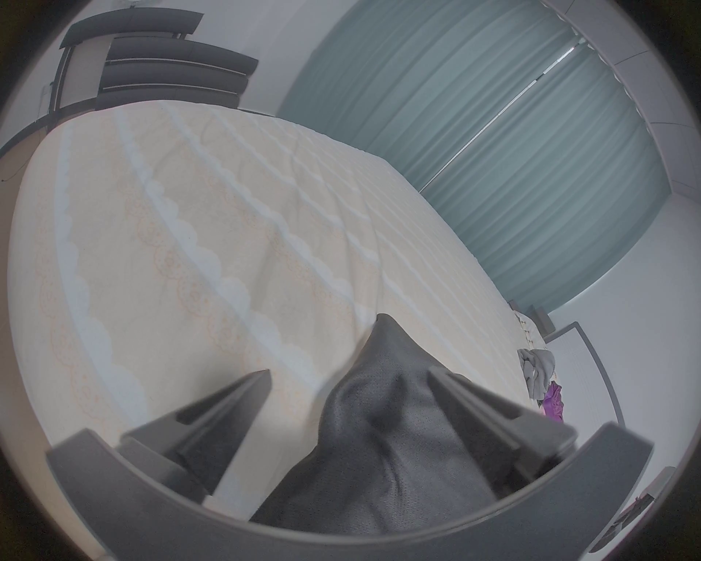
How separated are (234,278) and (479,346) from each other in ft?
1.321

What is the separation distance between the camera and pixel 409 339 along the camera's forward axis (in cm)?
16.4

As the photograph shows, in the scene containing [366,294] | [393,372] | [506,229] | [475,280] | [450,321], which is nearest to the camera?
[393,372]

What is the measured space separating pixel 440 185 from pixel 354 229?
1.412m

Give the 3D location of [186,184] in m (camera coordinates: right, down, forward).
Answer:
(-0.139, -0.082, 0.118)

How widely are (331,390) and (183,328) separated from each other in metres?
0.093

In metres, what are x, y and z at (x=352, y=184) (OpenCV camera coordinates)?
(0.005, -0.191, 0.353)

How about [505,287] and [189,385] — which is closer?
[189,385]

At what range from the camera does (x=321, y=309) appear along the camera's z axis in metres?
0.142

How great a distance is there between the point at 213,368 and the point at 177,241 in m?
0.083

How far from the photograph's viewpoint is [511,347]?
0.512 meters

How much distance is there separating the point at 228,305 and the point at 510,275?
191.3cm

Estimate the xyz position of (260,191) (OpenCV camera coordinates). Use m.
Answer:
(-0.092, -0.092, 0.174)

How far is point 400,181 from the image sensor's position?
0.892 meters

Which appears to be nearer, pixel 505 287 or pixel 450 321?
pixel 450 321

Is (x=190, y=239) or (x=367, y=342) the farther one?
(x=367, y=342)

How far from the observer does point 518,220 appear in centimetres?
112.0

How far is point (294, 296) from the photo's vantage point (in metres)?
0.134

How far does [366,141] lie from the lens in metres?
1.335

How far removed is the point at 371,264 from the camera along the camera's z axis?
0.220 m

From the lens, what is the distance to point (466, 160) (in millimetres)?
1110

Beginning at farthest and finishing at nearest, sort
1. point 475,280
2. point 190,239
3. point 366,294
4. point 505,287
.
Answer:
1. point 505,287
2. point 475,280
3. point 366,294
4. point 190,239

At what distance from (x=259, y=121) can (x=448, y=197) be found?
1428 millimetres
